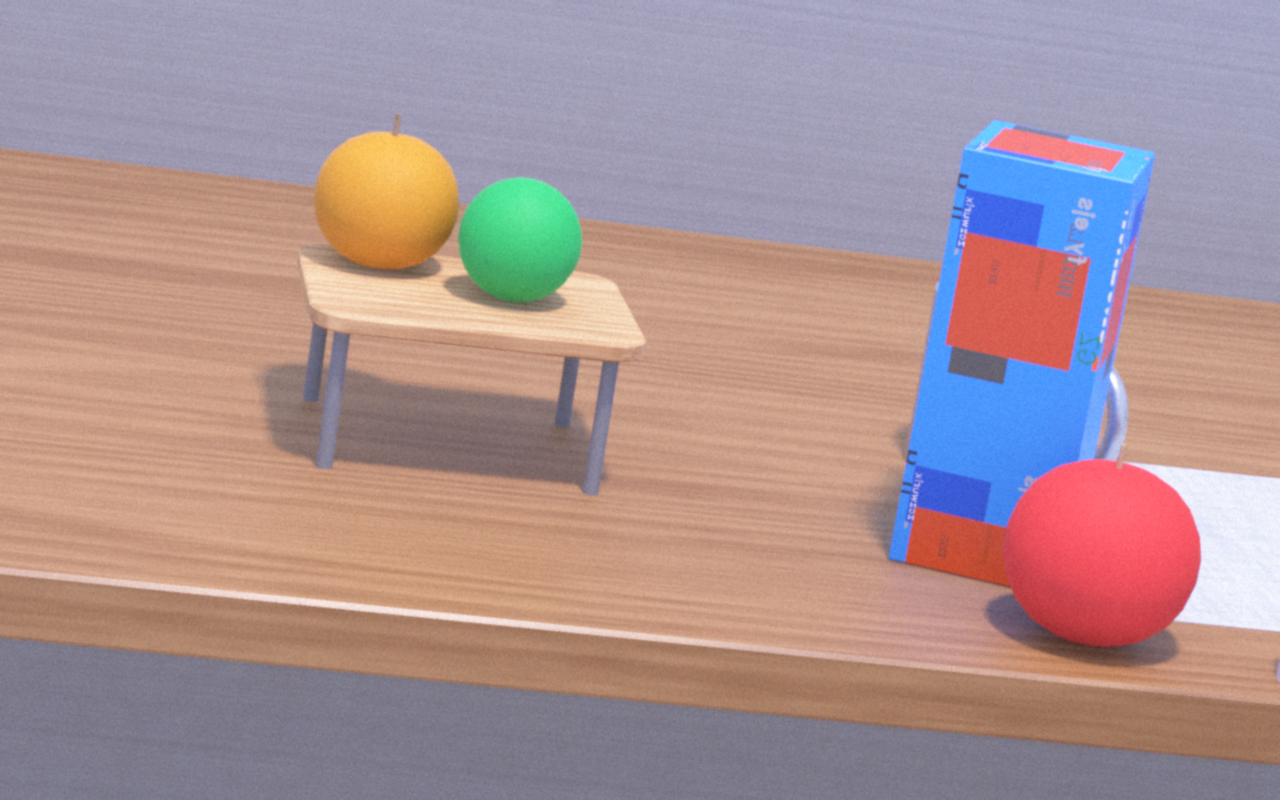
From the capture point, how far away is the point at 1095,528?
4.715 ft

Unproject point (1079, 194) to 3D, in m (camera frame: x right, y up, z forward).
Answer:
(0.189, 0.088, 1.485)

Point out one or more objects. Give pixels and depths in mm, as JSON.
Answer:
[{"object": "ball", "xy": [520, 240], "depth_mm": 1554}]

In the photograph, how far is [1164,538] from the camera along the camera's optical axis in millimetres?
1441

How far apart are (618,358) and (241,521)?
192 mm

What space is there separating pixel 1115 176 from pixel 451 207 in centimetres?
31.0

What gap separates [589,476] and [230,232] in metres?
0.431

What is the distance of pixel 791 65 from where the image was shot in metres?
2.073

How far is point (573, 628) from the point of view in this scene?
1402 mm

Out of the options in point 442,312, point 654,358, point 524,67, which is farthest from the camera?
point 524,67

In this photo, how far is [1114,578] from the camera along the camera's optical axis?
143.5 centimetres

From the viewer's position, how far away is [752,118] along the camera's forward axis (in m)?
2.080

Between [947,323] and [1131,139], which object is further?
[1131,139]

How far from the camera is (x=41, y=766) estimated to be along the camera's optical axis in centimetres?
215.0

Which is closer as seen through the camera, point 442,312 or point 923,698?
point 923,698

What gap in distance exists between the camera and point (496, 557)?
57.84 inches

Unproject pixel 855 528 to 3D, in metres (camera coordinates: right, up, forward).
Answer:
(0.099, -0.059, 1.584)

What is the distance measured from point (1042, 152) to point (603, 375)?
22.0 centimetres
